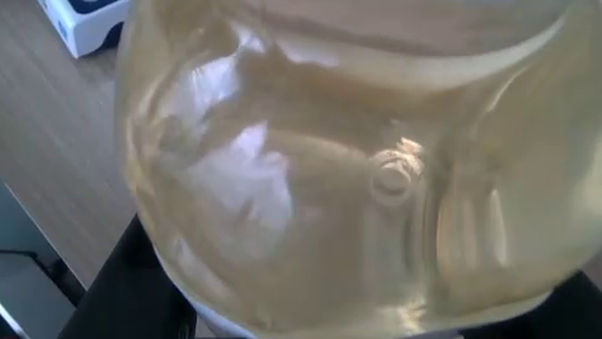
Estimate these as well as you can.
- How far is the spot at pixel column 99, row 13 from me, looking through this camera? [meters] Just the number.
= 0.38
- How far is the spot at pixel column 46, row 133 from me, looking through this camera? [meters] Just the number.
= 0.37
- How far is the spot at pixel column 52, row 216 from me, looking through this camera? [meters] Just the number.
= 0.35
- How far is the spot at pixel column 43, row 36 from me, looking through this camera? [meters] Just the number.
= 0.41
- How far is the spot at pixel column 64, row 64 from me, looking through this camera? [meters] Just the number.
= 0.40
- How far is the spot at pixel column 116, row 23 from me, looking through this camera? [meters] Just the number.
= 0.40
